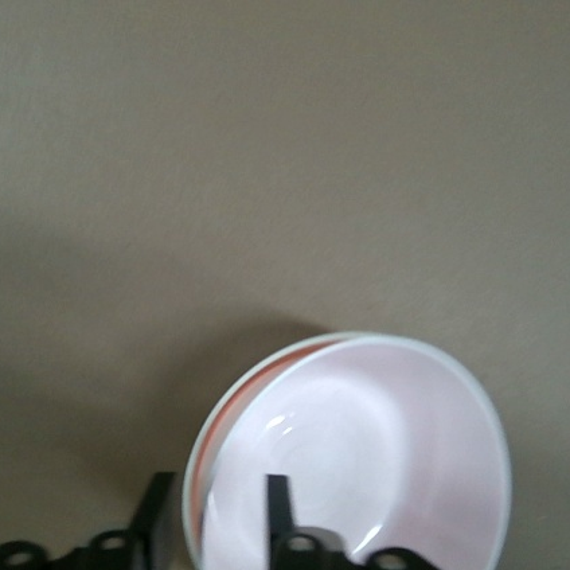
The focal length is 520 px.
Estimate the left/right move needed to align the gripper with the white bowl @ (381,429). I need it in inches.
right: 2.5
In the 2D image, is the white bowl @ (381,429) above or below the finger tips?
above
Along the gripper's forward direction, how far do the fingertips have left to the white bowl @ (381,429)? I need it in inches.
2.0
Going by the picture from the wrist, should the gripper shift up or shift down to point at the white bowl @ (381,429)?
up
